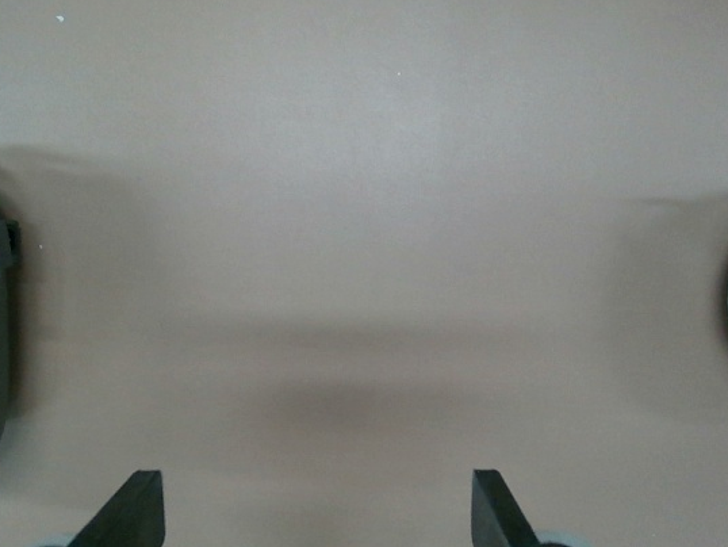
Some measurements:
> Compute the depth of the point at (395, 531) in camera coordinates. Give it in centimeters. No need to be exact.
roughly 61 cm
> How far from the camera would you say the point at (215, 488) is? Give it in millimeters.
roughly 613 mm
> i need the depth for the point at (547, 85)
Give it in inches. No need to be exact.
roughly 22 in
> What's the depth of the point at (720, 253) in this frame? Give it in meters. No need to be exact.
roughly 0.57 m
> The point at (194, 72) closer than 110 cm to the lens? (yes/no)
yes
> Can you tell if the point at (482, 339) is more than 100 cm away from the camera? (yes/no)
no
